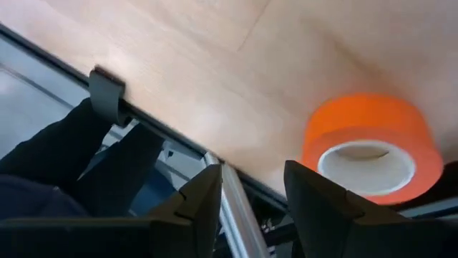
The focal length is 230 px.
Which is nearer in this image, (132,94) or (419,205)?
(419,205)

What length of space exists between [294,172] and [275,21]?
72 mm

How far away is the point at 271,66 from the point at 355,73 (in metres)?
0.043

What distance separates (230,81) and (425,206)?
0.149 m

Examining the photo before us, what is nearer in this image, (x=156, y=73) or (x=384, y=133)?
(x=384, y=133)

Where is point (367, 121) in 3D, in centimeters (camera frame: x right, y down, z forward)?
(6.4, -0.5, 10.8)

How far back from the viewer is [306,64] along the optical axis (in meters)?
0.123

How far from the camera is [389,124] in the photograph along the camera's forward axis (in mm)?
105

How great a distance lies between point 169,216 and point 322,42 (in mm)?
103

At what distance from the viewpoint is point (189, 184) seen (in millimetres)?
78

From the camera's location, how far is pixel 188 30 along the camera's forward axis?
0.132 meters

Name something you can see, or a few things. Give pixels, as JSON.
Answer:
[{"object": "orange tape roll", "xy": [369, 143]}]

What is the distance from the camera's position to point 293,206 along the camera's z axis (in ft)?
0.306

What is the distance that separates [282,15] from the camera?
10.9cm

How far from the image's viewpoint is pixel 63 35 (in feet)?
0.550

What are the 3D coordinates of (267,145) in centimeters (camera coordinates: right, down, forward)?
(2.9, 1.1, 18.1)

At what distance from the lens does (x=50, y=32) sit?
0.170 m
